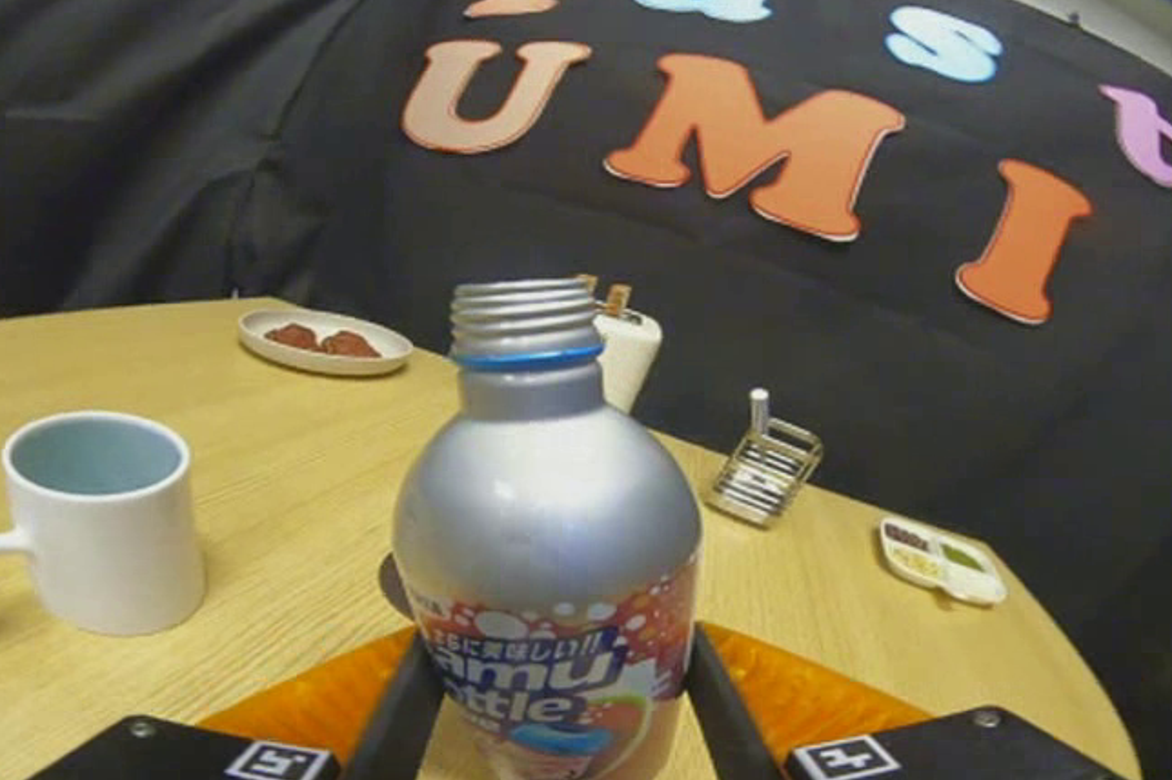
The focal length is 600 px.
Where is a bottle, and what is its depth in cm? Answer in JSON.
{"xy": [550, 508], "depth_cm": 10.2}
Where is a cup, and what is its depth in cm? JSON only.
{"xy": [97, 466], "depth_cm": 20.7}
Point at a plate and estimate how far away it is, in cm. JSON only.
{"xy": [315, 362], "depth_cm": 55.3}
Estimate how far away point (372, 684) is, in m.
0.12
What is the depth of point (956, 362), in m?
0.67
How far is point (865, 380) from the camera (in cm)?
73.0
